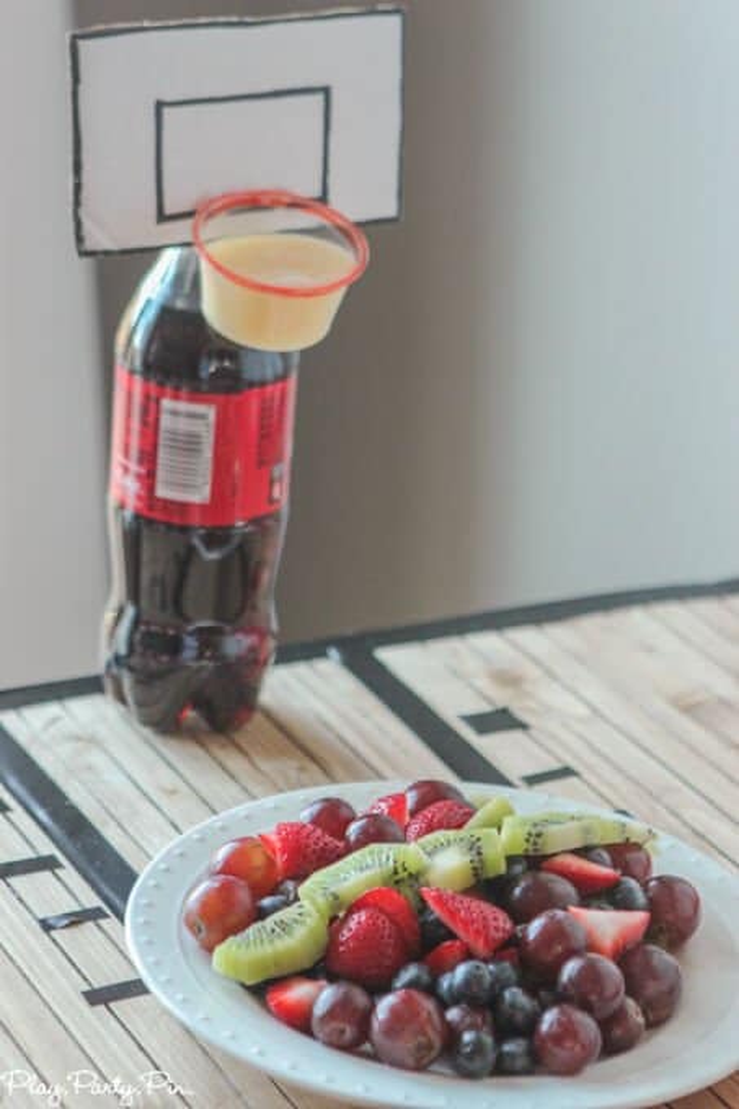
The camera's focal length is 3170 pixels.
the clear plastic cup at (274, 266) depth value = 115.5 cm
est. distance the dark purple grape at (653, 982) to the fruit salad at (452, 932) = 6.4 cm
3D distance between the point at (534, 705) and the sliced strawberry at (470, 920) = 27.9 cm
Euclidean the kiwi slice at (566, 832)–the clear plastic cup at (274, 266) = 26.2 cm
